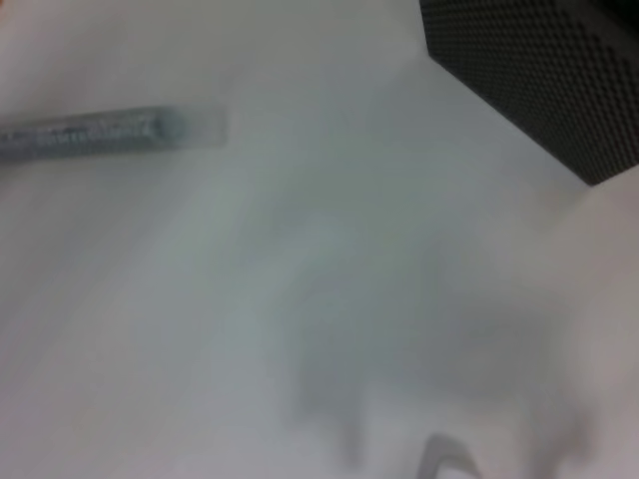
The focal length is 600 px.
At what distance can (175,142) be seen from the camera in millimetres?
228

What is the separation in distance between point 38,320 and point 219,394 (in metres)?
0.080

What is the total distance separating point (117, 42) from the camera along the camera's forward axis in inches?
9.23

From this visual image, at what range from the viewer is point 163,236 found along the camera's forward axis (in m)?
0.230

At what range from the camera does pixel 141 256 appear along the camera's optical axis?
0.232 metres

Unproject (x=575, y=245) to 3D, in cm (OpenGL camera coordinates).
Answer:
(8.1, -0.2, -19.9)

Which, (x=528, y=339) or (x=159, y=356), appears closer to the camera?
(x=528, y=339)

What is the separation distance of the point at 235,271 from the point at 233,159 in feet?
0.137

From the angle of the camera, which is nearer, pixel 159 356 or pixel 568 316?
pixel 568 316

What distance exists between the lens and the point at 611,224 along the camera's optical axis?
19.7 cm

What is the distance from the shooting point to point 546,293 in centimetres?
20.1

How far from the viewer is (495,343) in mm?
204

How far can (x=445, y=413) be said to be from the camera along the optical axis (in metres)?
0.208

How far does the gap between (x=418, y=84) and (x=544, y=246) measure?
0.229ft

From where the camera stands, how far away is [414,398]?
8.26 inches

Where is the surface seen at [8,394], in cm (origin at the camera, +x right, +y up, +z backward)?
(-12.7, -6.2, -24.4)

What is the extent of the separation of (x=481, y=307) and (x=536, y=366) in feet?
0.084

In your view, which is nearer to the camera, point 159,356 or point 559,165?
point 559,165

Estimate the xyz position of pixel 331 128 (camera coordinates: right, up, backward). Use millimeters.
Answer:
(2, 40, -216)

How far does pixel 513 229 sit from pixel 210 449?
0.444ft

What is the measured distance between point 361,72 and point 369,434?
128 millimetres
